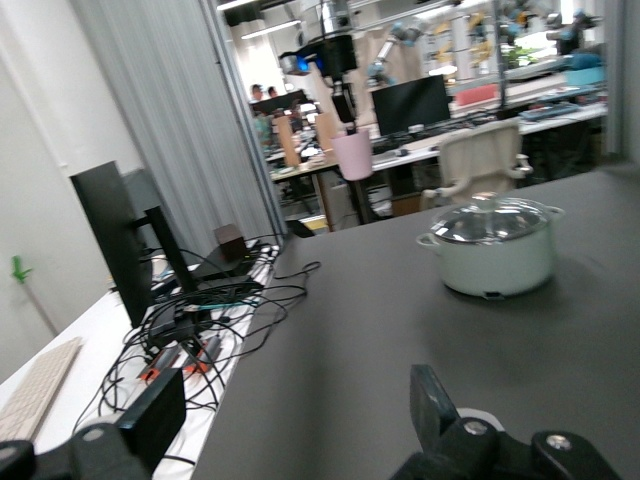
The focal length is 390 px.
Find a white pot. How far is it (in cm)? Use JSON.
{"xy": [492, 244], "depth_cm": 73.4}
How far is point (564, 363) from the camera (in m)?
0.60
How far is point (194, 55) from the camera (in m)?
2.29
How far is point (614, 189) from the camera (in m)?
1.13
